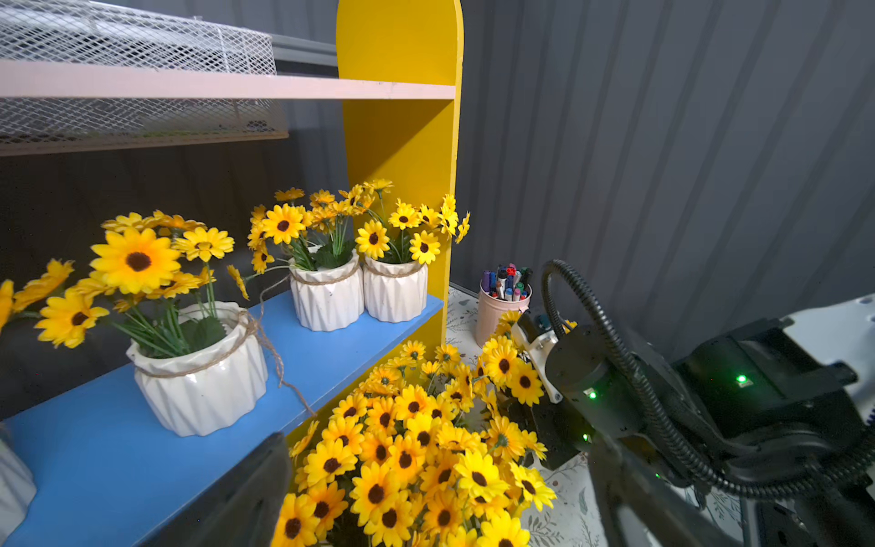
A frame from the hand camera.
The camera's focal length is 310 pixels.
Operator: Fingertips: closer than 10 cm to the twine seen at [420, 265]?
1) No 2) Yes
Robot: 1) No
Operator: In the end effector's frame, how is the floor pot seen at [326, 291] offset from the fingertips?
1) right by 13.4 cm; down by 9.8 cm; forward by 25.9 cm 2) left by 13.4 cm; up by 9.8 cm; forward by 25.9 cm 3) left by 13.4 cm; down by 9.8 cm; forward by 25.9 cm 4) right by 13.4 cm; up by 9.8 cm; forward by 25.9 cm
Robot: 3) left by 13.4 cm; down by 9.8 cm; forward by 25.9 cm
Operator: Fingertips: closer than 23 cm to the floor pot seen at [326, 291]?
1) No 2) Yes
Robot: 1) No
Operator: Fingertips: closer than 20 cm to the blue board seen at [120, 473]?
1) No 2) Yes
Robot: 1) No
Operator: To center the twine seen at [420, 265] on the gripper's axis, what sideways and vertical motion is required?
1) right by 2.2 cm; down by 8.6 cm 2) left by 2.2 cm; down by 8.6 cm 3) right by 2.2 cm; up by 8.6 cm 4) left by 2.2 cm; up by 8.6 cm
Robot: 2) left by 2.2 cm; down by 8.6 cm
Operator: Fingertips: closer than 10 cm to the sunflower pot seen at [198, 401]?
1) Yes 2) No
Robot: 2) No
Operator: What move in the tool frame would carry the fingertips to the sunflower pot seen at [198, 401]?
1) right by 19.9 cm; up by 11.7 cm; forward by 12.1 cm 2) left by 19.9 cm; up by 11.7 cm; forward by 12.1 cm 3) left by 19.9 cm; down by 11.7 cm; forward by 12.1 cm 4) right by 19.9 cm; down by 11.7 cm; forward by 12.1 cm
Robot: 3) left by 19.9 cm; down by 11.7 cm; forward by 12.1 cm
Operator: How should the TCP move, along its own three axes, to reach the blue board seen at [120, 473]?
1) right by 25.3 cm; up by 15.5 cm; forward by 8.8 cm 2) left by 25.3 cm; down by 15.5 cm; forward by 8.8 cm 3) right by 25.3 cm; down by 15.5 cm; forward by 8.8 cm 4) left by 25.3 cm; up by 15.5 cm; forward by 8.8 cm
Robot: 2) left by 25.3 cm; down by 15.5 cm; forward by 8.8 cm
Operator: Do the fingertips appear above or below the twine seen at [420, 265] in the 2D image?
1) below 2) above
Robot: 1) below
